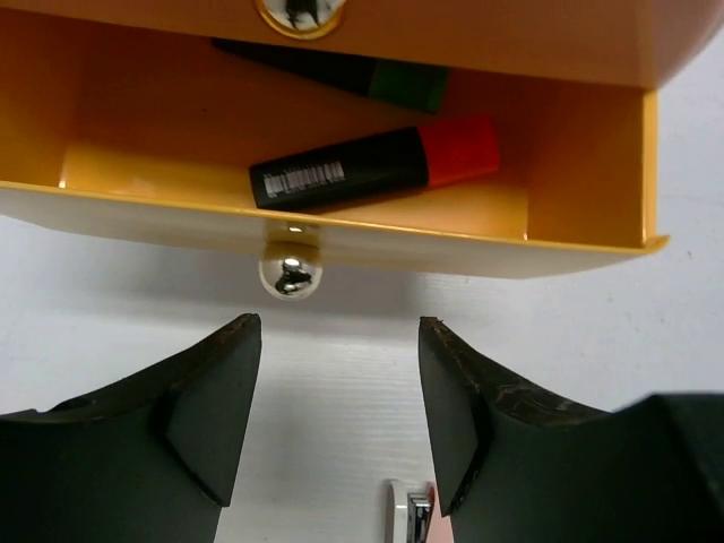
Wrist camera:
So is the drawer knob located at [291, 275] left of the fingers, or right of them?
left
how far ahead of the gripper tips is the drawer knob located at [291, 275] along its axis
around 14 mm
